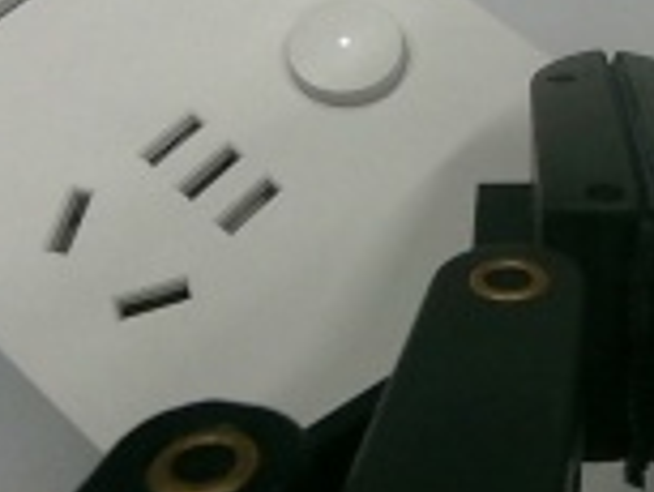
The spot at <579, 2> — depth in cm?

15.6 cm.

How far away does the spot at <57, 438> sit from the point where this was shot in cm?

13.2 cm.

Find the depth of the spot at <96, 70>. (Unit: cm)

12.1 cm.

Under 24 cm from the camera, the spot at <74, 400>? (Y/N)

Y.

